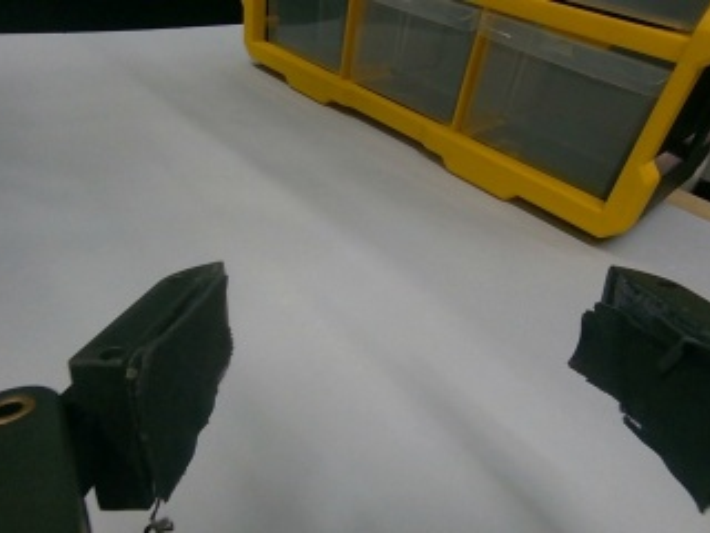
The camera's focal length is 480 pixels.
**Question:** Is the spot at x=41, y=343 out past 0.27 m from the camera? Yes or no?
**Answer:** No

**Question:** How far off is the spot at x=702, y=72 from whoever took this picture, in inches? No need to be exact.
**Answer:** 9 in

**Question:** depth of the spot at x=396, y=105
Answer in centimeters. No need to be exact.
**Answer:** 38 cm

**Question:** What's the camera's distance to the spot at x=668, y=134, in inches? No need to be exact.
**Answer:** 10 in

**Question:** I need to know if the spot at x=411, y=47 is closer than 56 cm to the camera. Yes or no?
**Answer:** Yes

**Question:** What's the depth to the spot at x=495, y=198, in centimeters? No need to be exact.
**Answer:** 33 cm

